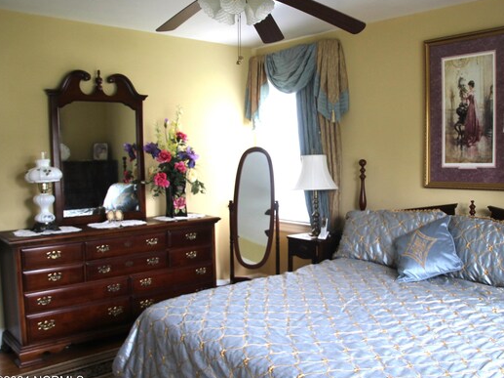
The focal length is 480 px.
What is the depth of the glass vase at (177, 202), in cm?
426.4
